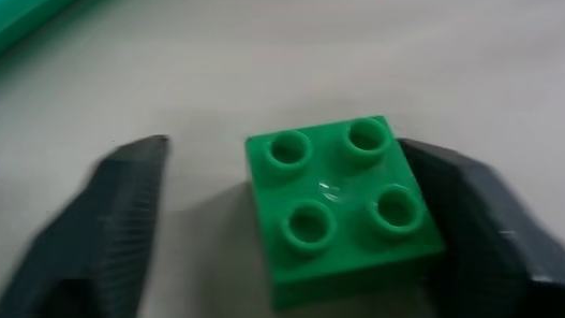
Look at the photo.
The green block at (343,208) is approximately 3 centimeters in width.
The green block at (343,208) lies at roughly 8 centimeters from the camera.
